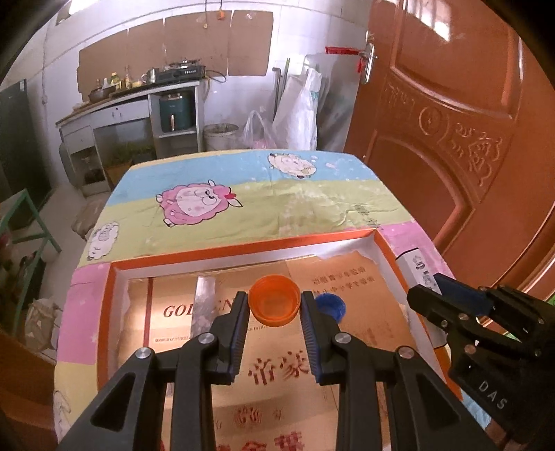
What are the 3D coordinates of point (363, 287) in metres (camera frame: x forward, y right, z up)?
(0.210, 0.094, -0.048)

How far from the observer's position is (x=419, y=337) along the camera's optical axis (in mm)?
166

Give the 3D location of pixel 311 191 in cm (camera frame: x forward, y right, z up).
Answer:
(33.4, 5.8, 8.2)

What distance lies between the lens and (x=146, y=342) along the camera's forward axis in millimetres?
148

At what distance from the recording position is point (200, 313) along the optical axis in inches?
6.18

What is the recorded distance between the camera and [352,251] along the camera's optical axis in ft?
0.80

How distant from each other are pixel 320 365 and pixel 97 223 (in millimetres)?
358

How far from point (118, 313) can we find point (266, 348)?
0.15 m

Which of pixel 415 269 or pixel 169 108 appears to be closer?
pixel 415 269

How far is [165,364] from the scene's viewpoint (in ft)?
0.21

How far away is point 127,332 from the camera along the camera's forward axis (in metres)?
0.15

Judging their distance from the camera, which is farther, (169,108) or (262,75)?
(262,75)

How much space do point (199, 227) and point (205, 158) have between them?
20.5cm

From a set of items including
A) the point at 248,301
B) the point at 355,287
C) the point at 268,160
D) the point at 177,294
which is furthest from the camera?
the point at 268,160

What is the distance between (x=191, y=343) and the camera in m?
0.07

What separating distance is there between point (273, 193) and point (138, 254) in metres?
0.21

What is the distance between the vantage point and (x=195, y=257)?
0.20 meters

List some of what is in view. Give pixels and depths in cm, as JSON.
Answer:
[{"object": "shallow tray", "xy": [222, 256], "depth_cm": 20.3}, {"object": "tube", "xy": [205, 305], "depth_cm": 16.3}, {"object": "tabletop", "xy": [278, 194], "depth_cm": 31.8}, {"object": "bottle cap", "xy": [334, 305], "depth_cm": 18.3}]
